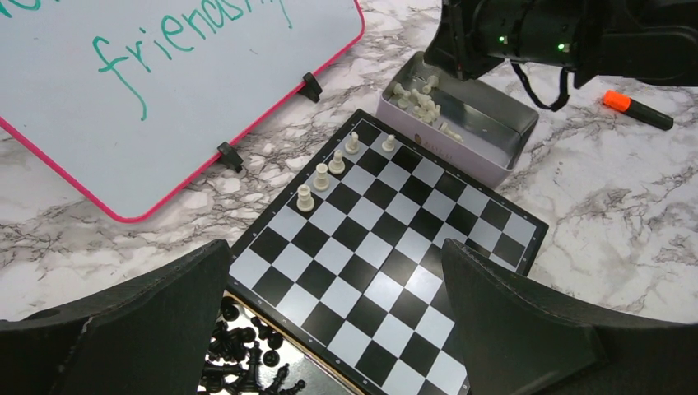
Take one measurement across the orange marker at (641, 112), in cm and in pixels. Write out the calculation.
Physical size ~ 11.1 cm
Edges: (603, 96), (672, 125)
Size in pixels = sqrt((672 - 603)**2 + (125 - 96)**2) = 75 px
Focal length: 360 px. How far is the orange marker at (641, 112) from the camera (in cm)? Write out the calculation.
Depth = focal length * physical size / size in pixels = 360 * 11.1 / 75 = 53.3 cm
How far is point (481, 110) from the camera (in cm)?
51.6
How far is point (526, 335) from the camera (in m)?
0.078
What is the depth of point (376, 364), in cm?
34.5
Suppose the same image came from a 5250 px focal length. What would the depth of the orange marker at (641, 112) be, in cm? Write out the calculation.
Depth = focal length * physical size / size in pixels = 5250 * 11.1 / 75 = 777.0 cm
